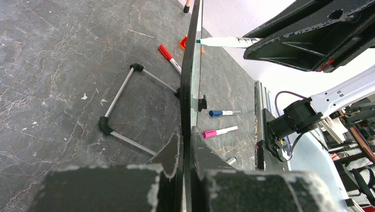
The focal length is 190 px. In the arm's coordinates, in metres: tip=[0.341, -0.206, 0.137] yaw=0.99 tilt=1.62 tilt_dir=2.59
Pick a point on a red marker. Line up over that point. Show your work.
Red marker: pixel (170, 57)
Going straight down, the gripper lands at: (122, 182)
Offset right in the picture ≈ 0.038 m
Offset up in the picture ≈ 0.288 m
Picture right, in the arm's axes = (cos(yaw), sin(yaw)) = (cos(0.99), sin(0.99)) = (0.549, 0.836)
Picture up, in the arm's axes = (-sin(yaw), cos(yaw)) = (-0.836, 0.549)
Move = offset right × picture right + offset up × picture up = 0.038 × (0.549, 0.836) + 0.288 × (-0.836, 0.549) = (-0.220, 0.190) m
Goal = tip + move = (0.341, -0.206) + (-0.220, 0.190) = (0.121, -0.016) m
Length of the move = √((-0.220)² + 0.190²) = 0.291 m
Lined up to begin with (within 0.02 m)? 0.291 ≥ 0.02, so no
